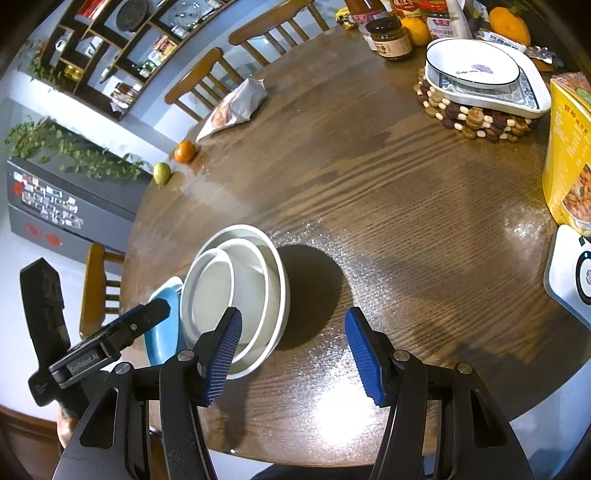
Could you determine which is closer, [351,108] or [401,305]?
[401,305]

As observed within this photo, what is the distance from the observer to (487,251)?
0.13 m

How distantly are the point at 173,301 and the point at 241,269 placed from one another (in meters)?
0.21

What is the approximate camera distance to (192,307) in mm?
211

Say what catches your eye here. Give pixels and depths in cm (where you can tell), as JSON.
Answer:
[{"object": "black-rimmed oval plate", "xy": [476, 66]}, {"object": "bowls", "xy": [236, 284], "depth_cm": 17.6}, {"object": "beaded trivet", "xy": [476, 122]}]

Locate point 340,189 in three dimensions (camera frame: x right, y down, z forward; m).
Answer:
(0.049, -0.066, 0.230)

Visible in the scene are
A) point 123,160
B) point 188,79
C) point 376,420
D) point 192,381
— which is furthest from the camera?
point 123,160

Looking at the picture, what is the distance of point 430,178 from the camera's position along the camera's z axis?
176 mm

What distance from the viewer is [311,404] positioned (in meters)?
0.17

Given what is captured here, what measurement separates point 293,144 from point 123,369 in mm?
316

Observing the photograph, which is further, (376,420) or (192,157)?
(192,157)

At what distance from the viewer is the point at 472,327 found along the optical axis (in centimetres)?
12.4

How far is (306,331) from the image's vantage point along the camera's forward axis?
202mm

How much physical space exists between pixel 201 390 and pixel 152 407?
454mm

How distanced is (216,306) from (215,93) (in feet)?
4.25

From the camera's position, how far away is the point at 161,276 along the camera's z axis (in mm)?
406

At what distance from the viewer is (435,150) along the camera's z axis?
17.9 cm

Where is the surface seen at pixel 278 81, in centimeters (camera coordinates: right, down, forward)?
(-3.4, -38.7, 41.0)
